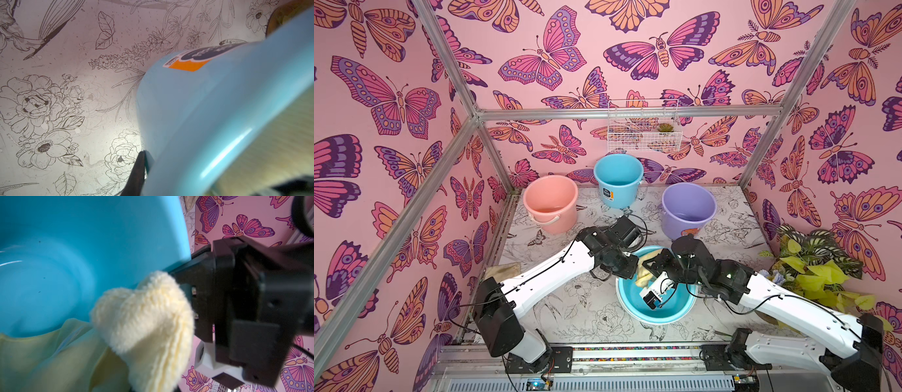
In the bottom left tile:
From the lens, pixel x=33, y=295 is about 12.3cm away.
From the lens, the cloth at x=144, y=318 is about 5.0cm away.
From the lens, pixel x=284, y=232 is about 46.3cm away.
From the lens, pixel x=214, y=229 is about 61.9cm away.
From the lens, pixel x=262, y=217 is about 47.1cm away.
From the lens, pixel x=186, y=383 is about 53.1cm away.
